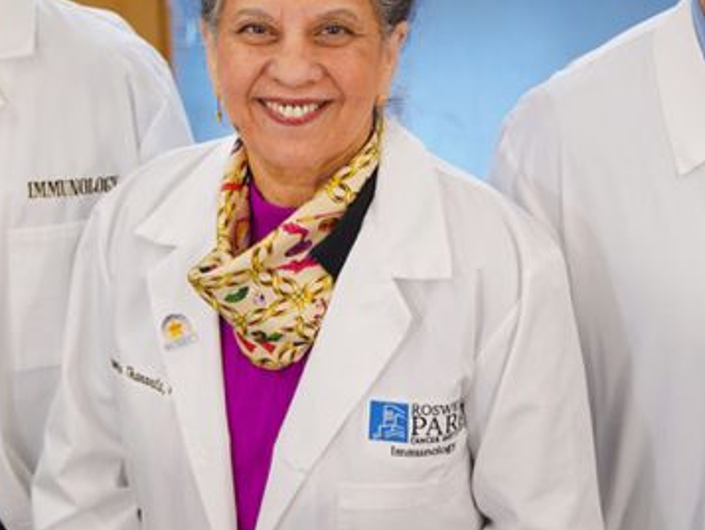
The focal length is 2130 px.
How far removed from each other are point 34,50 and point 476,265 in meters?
0.58

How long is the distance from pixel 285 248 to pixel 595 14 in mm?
3483

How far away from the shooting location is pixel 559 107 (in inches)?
80.8

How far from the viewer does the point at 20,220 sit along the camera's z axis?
2.14 m

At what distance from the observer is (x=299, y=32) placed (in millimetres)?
1758

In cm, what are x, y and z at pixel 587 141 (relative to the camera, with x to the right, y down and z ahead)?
(22, -12, 203)

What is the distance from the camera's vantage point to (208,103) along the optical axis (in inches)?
193

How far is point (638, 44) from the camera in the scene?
2.06m

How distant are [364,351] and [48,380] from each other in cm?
48

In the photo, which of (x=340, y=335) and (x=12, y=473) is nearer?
(x=340, y=335)

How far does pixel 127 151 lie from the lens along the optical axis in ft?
7.18

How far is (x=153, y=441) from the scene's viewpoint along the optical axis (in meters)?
1.88

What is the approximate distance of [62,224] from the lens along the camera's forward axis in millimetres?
2153

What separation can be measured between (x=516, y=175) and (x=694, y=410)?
0.95 ft

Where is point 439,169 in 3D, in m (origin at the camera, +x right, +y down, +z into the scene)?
(0.08, -0.09, 1.89)

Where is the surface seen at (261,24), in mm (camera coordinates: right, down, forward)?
(-76, -200, 1768)

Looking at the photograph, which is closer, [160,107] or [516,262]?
[516,262]

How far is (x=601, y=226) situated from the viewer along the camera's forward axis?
6.61 ft

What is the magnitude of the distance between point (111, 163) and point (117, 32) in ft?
0.54

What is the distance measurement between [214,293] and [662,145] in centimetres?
47

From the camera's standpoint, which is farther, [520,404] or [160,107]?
[160,107]
